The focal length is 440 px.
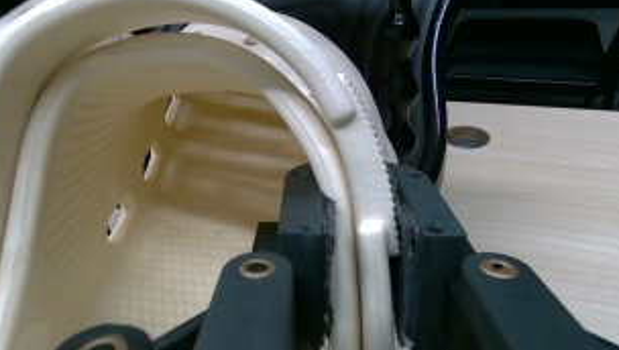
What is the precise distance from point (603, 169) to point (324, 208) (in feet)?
1.408

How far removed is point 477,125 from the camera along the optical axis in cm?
50.8

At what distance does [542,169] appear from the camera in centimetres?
42.6

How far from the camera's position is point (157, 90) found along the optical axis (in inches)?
5.85

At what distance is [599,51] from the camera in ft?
3.703

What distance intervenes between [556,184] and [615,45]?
89.9 cm

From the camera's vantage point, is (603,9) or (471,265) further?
(603,9)

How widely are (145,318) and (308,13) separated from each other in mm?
281

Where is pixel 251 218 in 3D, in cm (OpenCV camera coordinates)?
(-2.6, 1.9, 19.8)

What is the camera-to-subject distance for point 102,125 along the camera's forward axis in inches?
5.76

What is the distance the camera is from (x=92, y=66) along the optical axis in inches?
4.38

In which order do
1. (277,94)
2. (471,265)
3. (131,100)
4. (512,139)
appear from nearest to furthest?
(471,265)
(277,94)
(131,100)
(512,139)

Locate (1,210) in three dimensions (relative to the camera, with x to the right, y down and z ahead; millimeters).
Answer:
(-75, 9, 108)

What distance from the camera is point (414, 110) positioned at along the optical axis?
0.692 feet

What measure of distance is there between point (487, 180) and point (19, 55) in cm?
40.3

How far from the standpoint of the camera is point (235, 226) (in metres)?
0.197

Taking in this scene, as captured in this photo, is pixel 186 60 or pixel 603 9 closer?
pixel 186 60

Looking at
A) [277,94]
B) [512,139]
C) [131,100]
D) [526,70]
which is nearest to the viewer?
[277,94]

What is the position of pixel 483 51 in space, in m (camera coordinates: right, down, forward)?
(0.482, -0.341, 1.212)

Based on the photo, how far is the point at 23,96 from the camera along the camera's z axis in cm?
10.6

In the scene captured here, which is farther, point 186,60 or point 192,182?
point 192,182

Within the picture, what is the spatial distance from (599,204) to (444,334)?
14.77 inches
